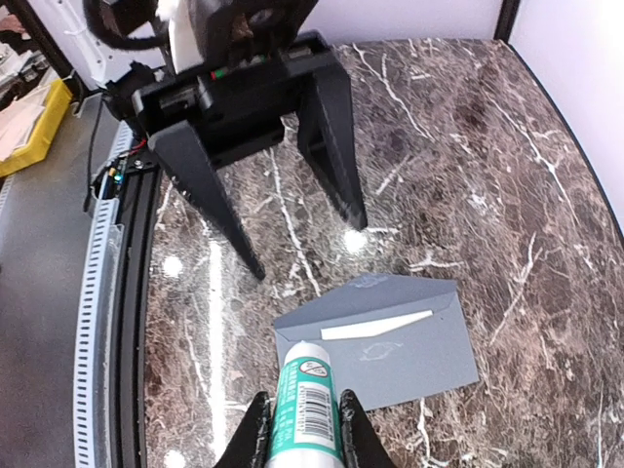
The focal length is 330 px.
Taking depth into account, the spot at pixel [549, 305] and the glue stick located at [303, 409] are 407mm apart.
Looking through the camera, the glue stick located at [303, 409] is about 79mm away.
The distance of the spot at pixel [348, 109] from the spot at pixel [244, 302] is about 299mm.
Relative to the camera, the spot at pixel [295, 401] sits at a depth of 83mm.
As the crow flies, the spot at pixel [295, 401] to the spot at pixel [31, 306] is 575mm.
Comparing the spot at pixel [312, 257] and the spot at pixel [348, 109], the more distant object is the spot at pixel [312, 257].
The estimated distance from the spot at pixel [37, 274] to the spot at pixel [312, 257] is 477mm.
